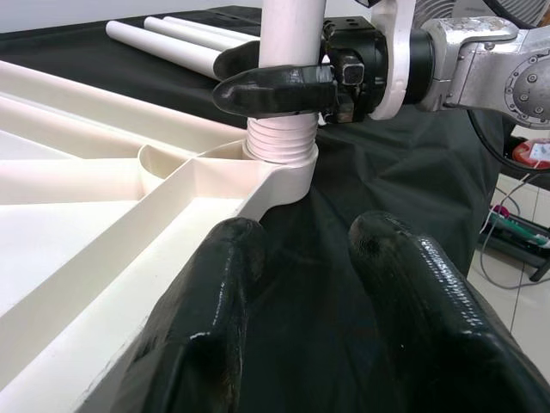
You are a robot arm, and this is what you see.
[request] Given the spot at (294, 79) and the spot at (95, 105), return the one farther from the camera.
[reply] the spot at (95, 105)
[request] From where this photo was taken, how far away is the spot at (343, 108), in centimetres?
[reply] 22 centimeters
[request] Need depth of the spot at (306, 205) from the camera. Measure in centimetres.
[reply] 27 centimeters
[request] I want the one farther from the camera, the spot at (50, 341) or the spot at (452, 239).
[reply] the spot at (452, 239)
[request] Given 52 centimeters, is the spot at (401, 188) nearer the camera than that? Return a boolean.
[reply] true
